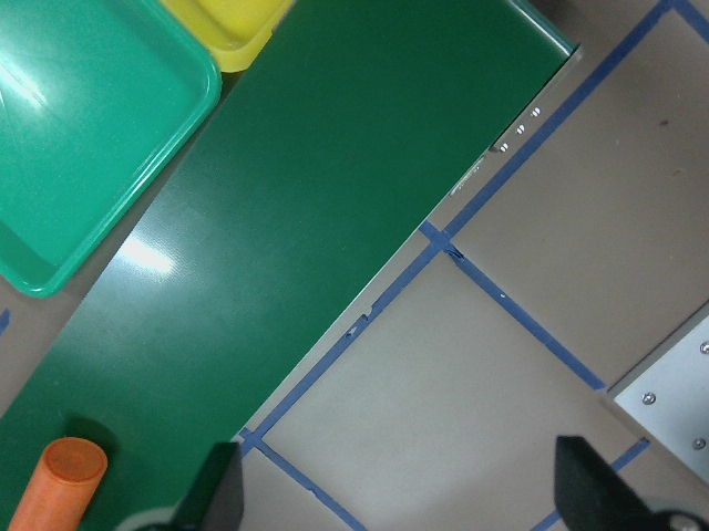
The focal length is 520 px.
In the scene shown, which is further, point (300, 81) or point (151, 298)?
point (151, 298)

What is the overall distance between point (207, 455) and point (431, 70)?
12.45 inches

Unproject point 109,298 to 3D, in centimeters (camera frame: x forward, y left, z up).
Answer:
(37.0, 17.8, -2.3)

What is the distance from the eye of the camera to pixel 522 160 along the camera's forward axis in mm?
394

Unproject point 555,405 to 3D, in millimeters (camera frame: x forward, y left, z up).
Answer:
(437, -169, -119)

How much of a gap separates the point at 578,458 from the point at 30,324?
476 millimetres

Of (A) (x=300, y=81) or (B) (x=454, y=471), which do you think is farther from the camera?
(B) (x=454, y=471)

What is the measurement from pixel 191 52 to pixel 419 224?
0.201 meters

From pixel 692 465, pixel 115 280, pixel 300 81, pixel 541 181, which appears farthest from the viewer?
pixel 692 465

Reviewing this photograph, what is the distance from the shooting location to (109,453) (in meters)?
0.397

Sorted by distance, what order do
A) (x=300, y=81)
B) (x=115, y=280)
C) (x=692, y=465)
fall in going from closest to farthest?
(x=300, y=81) < (x=115, y=280) < (x=692, y=465)

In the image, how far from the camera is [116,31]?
38.7cm

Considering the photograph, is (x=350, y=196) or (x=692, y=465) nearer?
(x=350, y=196)

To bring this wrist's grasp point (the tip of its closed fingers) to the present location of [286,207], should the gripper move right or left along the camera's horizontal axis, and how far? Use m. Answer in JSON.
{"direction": "left", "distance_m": 0.059}

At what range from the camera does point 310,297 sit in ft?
1.168

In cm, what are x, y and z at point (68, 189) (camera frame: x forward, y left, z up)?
(42.1, 23.6, 6.2)

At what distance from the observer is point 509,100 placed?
317 mm

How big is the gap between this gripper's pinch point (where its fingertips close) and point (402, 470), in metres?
0.329

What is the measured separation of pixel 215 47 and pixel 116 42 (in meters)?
0.087

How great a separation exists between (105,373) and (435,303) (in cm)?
26.0

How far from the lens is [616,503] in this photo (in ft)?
0.362

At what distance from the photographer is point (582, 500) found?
127 millimetres

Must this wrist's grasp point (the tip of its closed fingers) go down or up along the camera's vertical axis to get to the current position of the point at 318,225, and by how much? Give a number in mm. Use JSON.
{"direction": "up", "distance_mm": 85}

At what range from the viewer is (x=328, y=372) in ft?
1.462

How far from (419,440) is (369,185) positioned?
0.243 metres

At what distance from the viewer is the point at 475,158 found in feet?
1.069

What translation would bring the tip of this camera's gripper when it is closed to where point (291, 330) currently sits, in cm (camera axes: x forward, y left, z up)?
(20.2, 5.7, 1.2)
